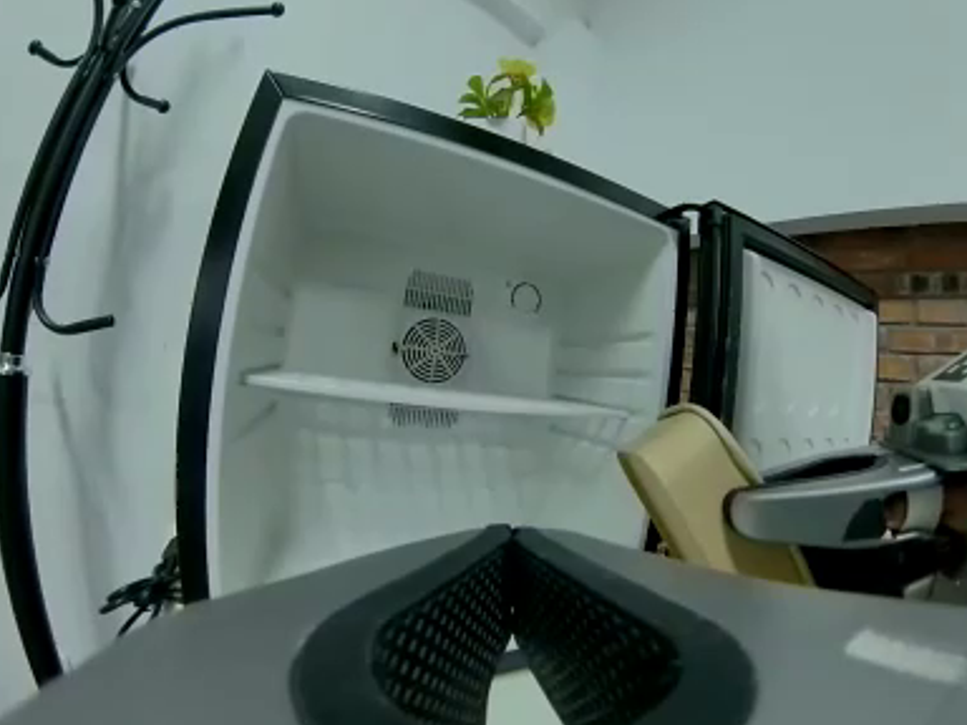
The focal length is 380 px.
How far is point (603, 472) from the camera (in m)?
0.412
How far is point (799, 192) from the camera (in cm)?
63.8
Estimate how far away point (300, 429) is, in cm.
40.5
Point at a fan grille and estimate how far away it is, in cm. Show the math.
Location: (434, 351)
Opposite edges: (410, 327), (457, 374)
Span in pixels = sqrt((457 - 410)^2 + (374 - 327)^2) = 66 px
Physical span ≈ 8.1 cm
Depth = focal length * physical span / span in pixels = 380 * 8.1 / 66 = 46.6 cm
